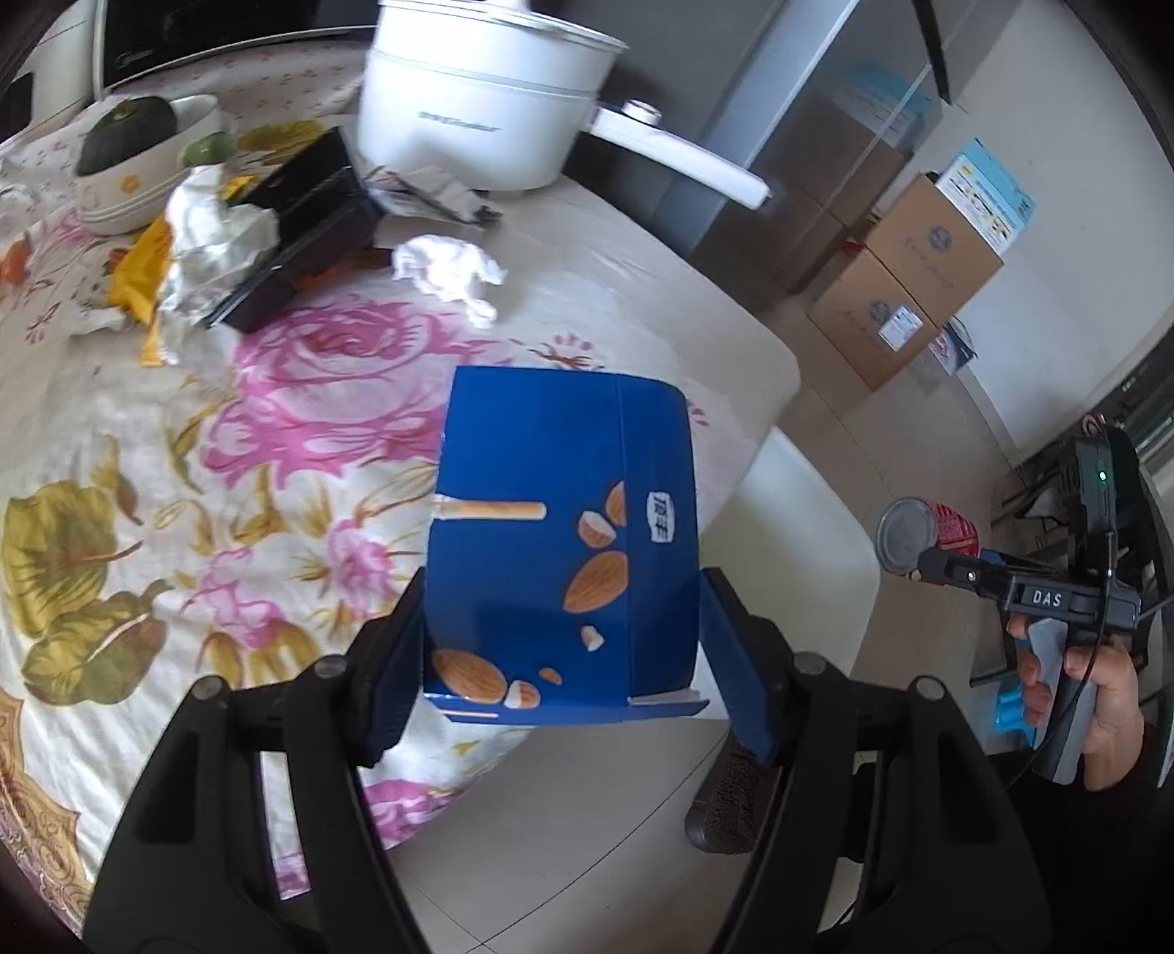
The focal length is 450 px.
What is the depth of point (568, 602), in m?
0.10
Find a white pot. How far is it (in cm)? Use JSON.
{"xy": [483, 91], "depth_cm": 25.0}
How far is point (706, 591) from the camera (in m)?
0.10
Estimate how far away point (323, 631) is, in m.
0.16
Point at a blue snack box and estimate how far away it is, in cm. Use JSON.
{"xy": [560, 591], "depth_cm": 9.9}
